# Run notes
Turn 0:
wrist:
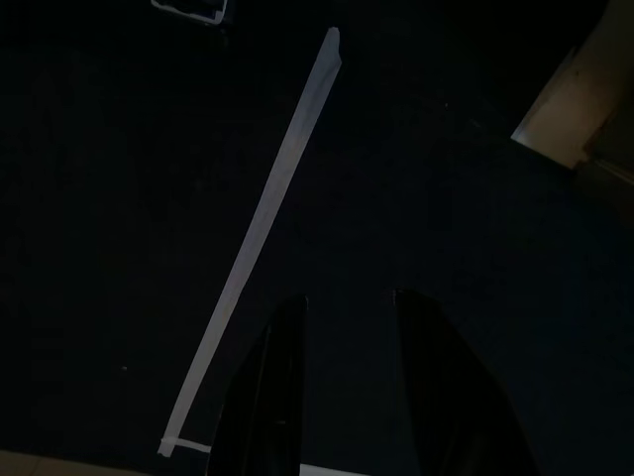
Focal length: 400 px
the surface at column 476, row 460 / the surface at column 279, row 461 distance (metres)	0.030
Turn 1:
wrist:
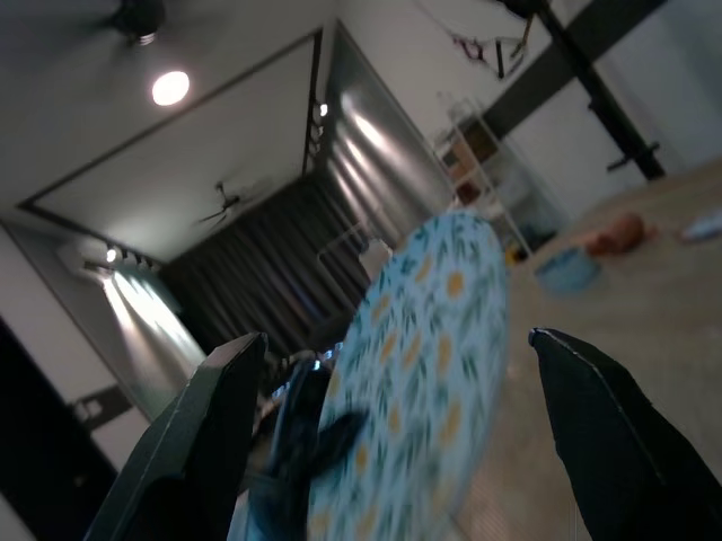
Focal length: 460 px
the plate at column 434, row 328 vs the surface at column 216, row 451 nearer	surface at column 216, row 451
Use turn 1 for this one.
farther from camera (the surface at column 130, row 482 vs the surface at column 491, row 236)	surface at column 491, row 236
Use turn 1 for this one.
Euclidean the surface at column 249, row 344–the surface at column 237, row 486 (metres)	0.028
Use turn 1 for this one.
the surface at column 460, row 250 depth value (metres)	0.241
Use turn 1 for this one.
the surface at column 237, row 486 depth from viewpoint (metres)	0.086
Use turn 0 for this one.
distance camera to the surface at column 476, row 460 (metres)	0.061
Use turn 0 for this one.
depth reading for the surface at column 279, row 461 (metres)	0.060
